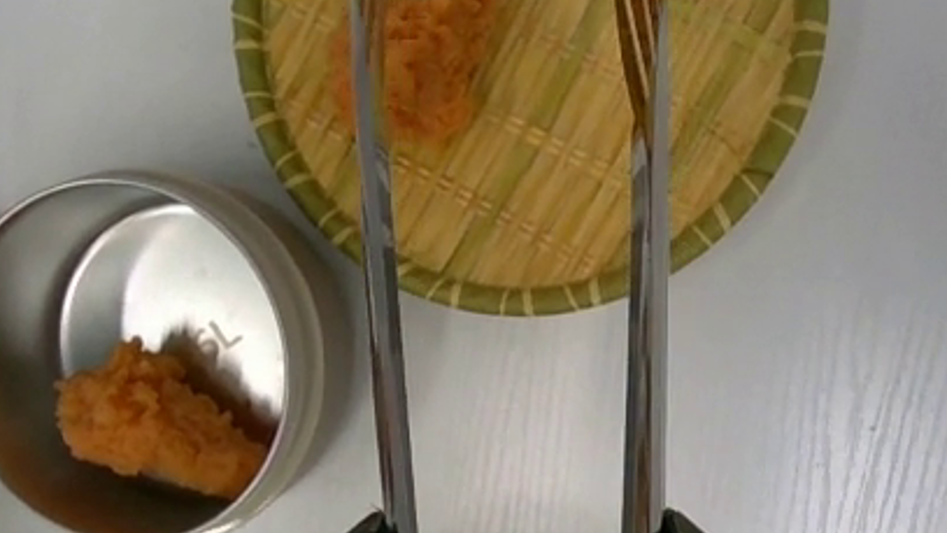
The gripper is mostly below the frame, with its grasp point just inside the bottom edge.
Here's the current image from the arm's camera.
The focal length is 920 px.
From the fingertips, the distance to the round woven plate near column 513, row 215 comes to 0.16 m.
